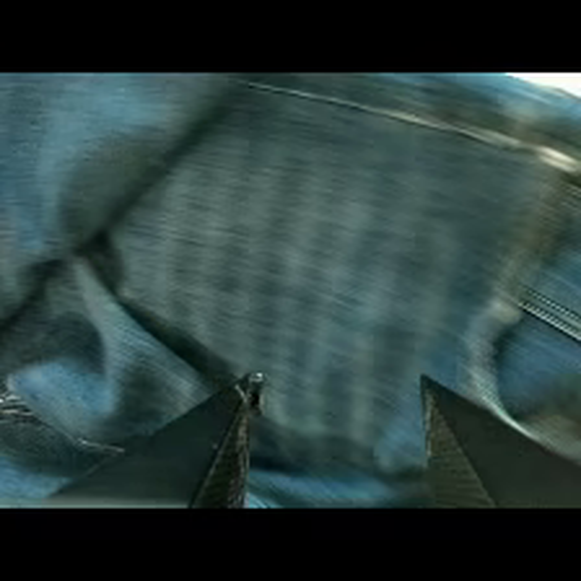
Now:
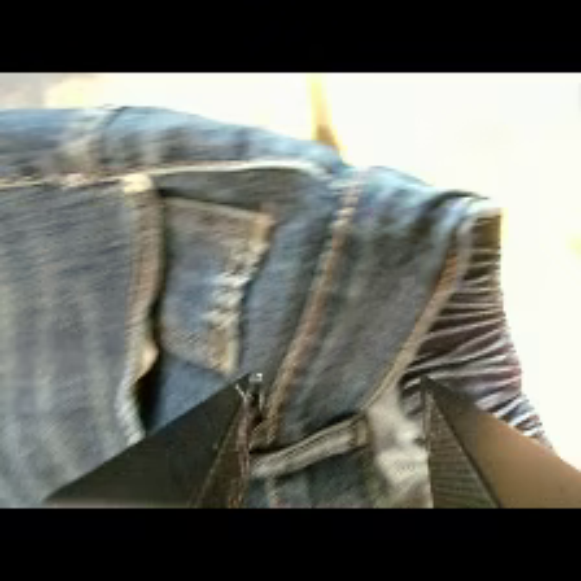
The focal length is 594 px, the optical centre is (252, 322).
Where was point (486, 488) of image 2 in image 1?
on the gripper
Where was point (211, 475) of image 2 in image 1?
on the gripper
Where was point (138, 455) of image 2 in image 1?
on the gripper
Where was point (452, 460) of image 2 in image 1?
on the gripper
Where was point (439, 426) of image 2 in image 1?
on the gripper
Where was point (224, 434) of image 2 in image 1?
on the gripper
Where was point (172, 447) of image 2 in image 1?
on the gripper
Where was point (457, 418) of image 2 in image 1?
on the gripper
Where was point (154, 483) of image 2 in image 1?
on the gripper
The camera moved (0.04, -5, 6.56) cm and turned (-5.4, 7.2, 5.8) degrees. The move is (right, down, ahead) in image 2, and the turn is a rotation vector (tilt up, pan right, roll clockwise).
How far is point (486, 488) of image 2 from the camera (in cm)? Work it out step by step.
Match in image 1: it moves with the camera, so can't triangulate
Depth by eye: about 11.4 cm
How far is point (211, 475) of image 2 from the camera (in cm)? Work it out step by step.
Match in image 1: it moves with the camera, so can't triangulate
Depth by eye: about 12.0 cm
